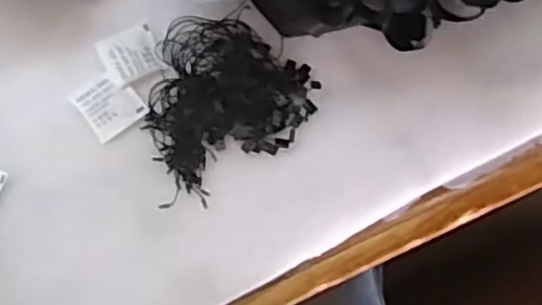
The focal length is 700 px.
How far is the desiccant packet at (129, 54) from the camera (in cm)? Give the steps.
Edges: (103, 66), (156, 41)
Physical size ≈ 4.2 cm
Apparent size = √((156 − 103)² + (66 − 41)²) = 59 px
Distance = focal length × physical size ÷ apparent size = 700 × 4.2 ÷ 59 = 49.8 cm
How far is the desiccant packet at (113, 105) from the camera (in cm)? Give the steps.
Edges: (91, 81), (127, 130)
Physical size ≈ 4.2 cm
Apparent size = √((127 − 91)² + (130 − 81)²) = 61 px
Distance = focal length × physical size ÷ apparent size = 700 × 4.2 ÷ 61 = 48.2 cm
